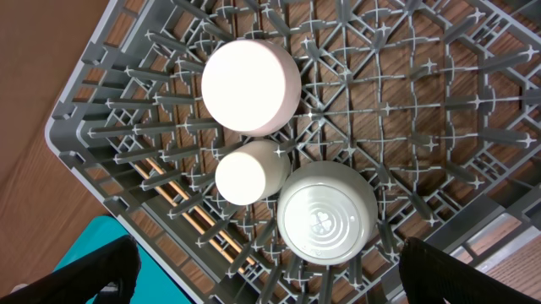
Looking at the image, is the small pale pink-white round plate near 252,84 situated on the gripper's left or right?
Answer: From what I can see, left.
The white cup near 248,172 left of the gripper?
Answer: yes
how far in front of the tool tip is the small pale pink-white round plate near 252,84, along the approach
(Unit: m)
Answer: The small pale pink-white round plate near 252,84 is 0.228m ahead.
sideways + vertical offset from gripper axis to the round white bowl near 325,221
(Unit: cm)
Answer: The in-plane displacement from the gripper axis to the round white bowl near 325,221 amounts to 5.9cm to the right and 11.5cm down.
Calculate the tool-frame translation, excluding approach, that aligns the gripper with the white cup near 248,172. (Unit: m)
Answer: To center the white cup near 248,172 on the tool axis, the gripper moves 0.022m to the left and 0.069m down.
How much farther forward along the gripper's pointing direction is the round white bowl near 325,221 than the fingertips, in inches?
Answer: 6.2in in the pointing direction.
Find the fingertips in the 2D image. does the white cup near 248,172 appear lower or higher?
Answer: In the 2D image, the white cup near 248,172 appears higher than the fingertips.
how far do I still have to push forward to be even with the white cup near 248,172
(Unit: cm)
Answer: Roughly 18.0cm.
